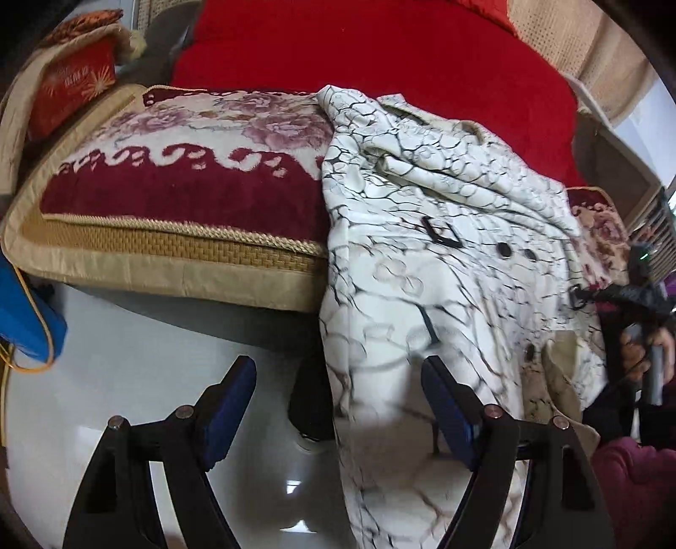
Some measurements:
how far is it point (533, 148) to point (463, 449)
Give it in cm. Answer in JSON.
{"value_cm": 87.5}
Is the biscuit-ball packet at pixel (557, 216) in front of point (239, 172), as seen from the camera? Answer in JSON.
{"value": null}
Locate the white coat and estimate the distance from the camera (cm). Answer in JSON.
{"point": [422, 262], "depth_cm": 14.4}
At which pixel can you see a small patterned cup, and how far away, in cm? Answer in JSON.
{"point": null, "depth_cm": null}
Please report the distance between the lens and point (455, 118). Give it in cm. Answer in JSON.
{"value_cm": 51.5}
